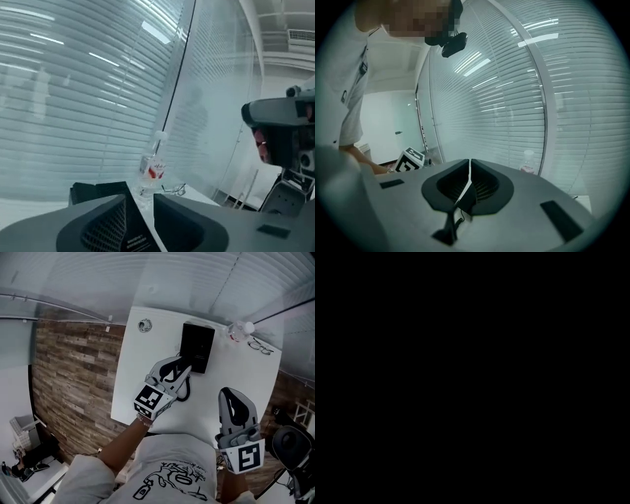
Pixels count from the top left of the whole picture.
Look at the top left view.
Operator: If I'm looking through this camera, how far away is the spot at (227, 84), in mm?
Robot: The spot at (227, 84) lies at roughly 713 millimetres from the camera.
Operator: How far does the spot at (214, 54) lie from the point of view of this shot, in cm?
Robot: In this image, the depth of the spot at (214, 54) is roughly 56.9 centimetres.
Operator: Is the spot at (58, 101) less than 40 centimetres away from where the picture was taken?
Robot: Yes
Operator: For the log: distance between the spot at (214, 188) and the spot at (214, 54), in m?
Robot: The real-world distance between the spot at (214, 188) and the spot at (214, 54) is approximately 1.099 metres.
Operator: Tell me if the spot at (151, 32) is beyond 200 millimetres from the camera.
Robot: Yes
